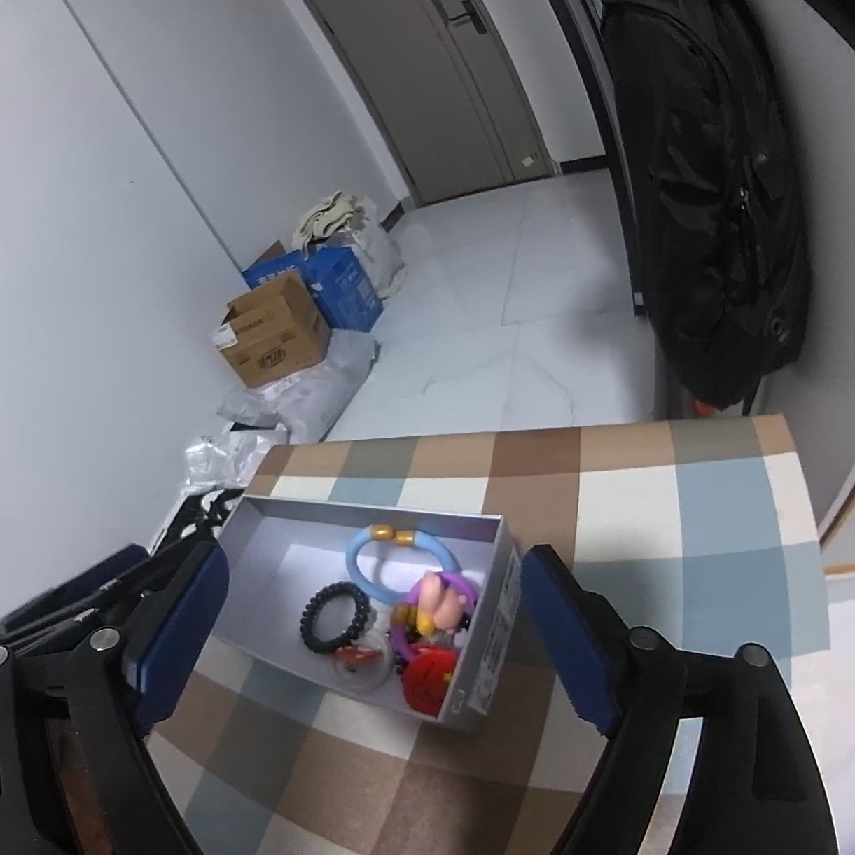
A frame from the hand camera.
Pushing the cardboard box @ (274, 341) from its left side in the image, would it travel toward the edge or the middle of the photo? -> the middle
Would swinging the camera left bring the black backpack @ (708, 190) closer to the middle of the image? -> no
